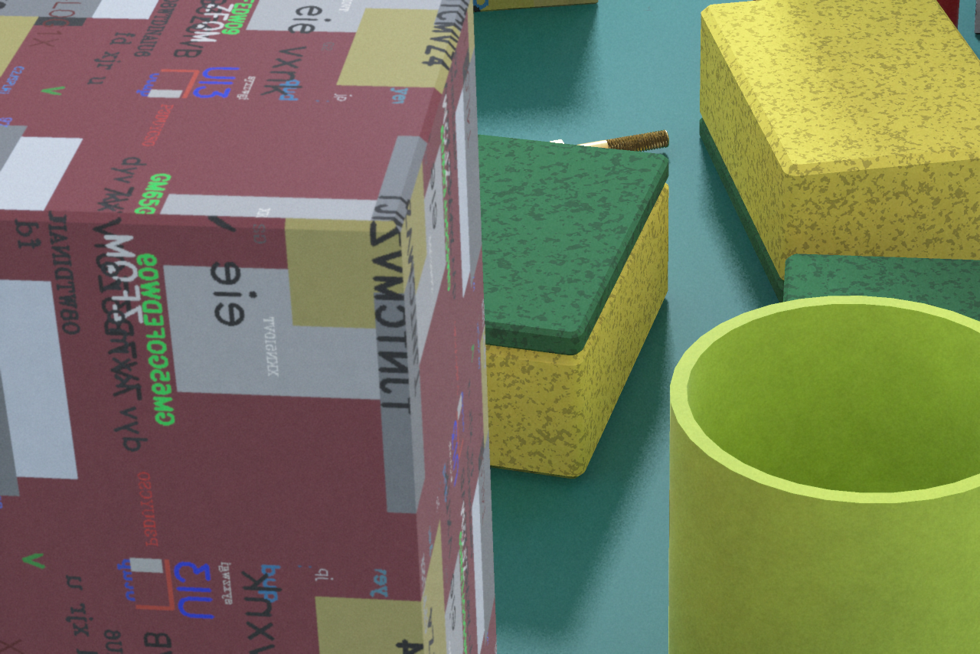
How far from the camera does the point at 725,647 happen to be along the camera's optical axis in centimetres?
45.9

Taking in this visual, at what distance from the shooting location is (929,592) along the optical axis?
440 mm

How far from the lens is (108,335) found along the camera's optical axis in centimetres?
26.2

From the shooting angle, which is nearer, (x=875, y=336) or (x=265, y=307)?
(x=265, y=307)

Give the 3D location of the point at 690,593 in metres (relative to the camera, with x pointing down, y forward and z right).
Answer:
(0.048, 0.464, 0.036)

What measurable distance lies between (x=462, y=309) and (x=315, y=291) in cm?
4.6

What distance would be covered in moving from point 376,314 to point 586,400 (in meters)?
0.310

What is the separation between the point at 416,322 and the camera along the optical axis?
10.41 inches

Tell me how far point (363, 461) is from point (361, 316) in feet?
0.057

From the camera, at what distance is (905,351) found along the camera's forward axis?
1.598 feet

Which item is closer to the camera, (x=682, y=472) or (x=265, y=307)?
(x=265, y=307)

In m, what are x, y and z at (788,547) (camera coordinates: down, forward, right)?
(0.037, 0.439, 0.051)

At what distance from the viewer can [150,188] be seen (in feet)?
0.850

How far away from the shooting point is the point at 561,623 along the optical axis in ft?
1.735

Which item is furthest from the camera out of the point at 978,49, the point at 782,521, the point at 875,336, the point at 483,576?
the point at 978,49

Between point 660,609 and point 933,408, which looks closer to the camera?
point 933,408

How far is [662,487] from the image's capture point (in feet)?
1.867

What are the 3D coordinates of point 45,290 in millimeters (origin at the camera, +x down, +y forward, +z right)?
(-4, 260, -45)

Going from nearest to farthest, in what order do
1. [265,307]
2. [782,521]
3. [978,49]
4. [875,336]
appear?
[265,307] → [782,521] → [875,336] → [978,49]

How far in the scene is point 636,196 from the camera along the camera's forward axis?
23.72 inches

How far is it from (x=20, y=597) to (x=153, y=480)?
0.023m

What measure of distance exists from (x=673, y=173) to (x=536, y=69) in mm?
76

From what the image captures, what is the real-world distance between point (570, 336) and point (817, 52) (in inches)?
5.92
